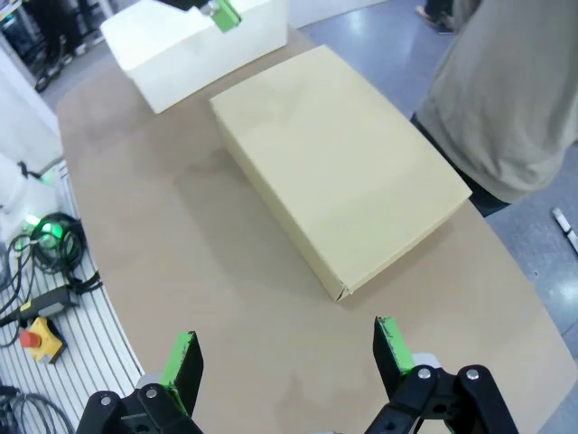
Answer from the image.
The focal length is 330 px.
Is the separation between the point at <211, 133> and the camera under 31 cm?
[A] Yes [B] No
[B]
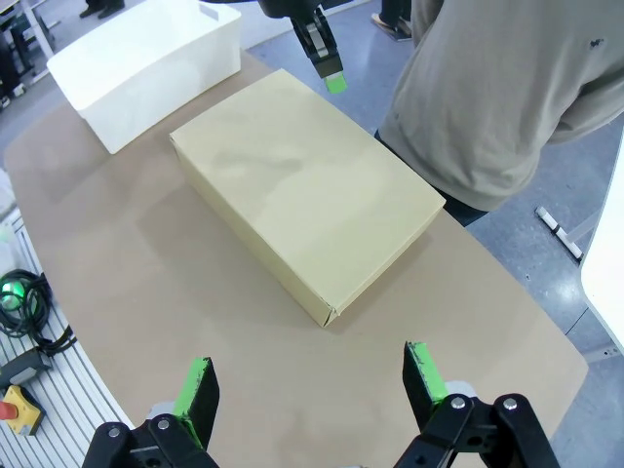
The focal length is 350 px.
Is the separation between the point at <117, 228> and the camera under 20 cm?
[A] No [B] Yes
[A]
